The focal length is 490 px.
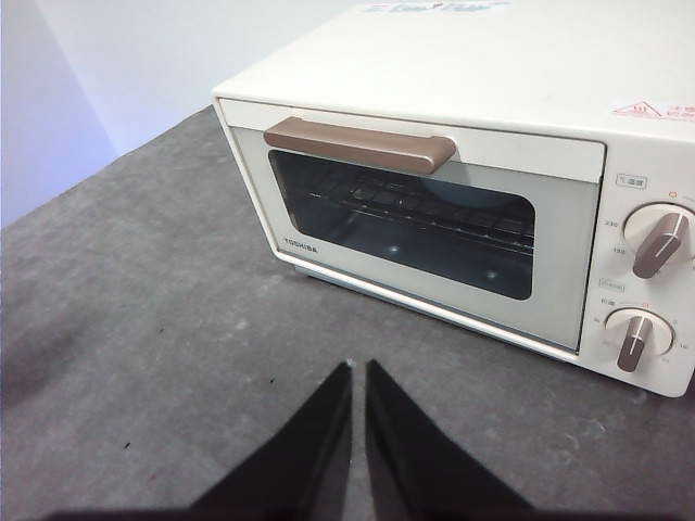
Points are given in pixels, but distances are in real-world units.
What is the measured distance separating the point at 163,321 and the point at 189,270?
7.7 centimetres

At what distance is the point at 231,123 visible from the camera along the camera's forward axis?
0.398m

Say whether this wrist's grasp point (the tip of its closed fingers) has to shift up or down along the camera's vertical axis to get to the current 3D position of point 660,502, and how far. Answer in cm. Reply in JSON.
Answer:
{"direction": "down", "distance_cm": 11.6}

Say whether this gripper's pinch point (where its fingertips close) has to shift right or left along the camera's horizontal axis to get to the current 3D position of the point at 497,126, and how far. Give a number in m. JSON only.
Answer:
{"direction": "right", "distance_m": 0.075}

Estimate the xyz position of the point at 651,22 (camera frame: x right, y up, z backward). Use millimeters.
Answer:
(196, 158, -325)

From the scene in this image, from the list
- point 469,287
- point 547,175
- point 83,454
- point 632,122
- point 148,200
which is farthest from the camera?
point 148,200

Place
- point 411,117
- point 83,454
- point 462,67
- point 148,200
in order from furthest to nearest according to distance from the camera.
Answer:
point 148,200
point 83,454
point 462,67
point 411,117

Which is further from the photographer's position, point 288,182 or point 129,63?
point 129,63

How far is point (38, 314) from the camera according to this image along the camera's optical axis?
0.544m

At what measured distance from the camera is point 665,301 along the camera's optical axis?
27.1 centimetres

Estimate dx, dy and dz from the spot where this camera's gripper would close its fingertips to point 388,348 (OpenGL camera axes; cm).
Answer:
(2.6, -4.7, -29.4)

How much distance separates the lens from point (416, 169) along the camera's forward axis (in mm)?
276

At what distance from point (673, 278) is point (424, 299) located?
183 millimetres

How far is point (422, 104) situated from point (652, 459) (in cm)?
26.6

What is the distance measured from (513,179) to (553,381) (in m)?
0.172

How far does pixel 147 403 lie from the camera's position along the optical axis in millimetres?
420

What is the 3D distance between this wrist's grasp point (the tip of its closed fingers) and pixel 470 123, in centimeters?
19.2

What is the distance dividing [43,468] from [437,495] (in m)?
0.434

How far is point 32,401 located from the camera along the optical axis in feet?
1.462

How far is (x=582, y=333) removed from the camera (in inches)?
12.73

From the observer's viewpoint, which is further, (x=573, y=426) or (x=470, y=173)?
(x=573, y=426)

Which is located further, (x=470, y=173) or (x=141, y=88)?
(x=141, y=88)

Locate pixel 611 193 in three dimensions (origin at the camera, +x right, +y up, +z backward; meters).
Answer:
(0.130, 0.033, -0.250)

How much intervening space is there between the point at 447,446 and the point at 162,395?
0.398m

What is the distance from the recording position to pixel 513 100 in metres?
0.274

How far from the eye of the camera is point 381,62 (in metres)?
0.361

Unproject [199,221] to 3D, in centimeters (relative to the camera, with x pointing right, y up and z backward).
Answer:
(-20.2, 4.8, -63.0)
